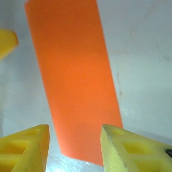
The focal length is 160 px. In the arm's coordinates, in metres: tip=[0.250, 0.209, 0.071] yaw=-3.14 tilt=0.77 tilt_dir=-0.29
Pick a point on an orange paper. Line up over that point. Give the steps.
Orange paper: pixel (74, 80)
Going straight down, the gripper lands at: (121, 102)
Offset right in the image ~ -0.056 m
Offset up in the image ~ 0.008 m
Image right, in the arm's axes = (cos(yaw), sin(yaw)) = (cos(-3.14), sin(-3.14)) = (-1.000, -0.002)
Image up, in the arm's axes = (-sin(yaw), cos(yaw)) = (0.002, -1.000)
Move = offset right * image right + offset up * image up = -0.056 * (-1.000, -0.002) + 0.008 * (0.002, -1.000) = (0.056, -0.008) m
New position = tip + move = (0.250, 0.209) + (0.056, -0.008) = (0.306, 0.201) m
Distance to move = sqrt(0.056**2 + (-0.008)**2) = 0.057 m
Lined up to begin with (within 0.02 m)? 0.057 >= 0.02, so no
